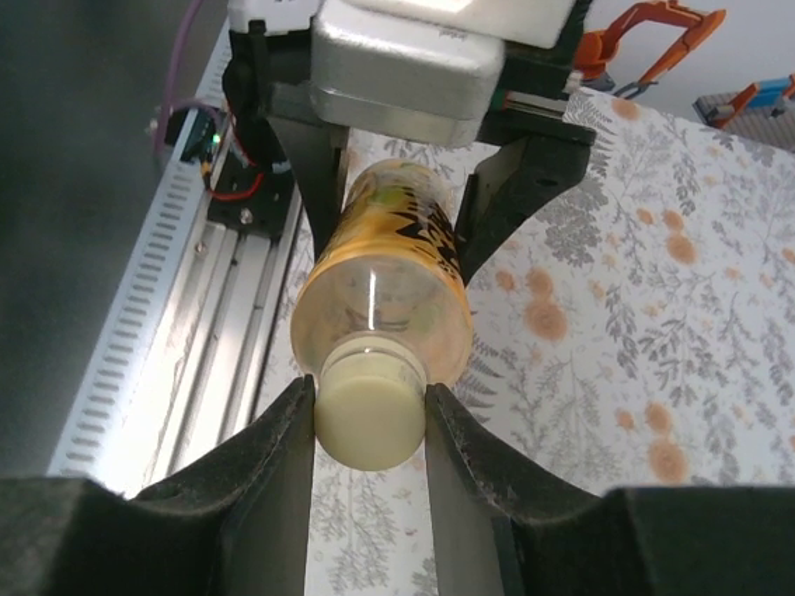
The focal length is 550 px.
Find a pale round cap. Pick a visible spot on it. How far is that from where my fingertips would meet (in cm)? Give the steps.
Where the fingertips would meet: pixel (372, 394), depth ≈ 14.9 cm
Pale round cap: pixel (370, 401), depth ≈ 13.5 cm
Forward = object depth - fingertip depth = 13.5 - 14.9 = -1.4 cm
Right of the fingertips ≈ 0.0 cm
Down from the fingertips ≈ 0.0 cm
Total distance = √(forward² + right² + down²) = √((-1.4)² + 0.0² + 0.0²) = 1.4 cm
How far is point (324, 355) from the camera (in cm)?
17.1
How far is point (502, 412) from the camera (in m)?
0.49
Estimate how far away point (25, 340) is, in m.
0.42
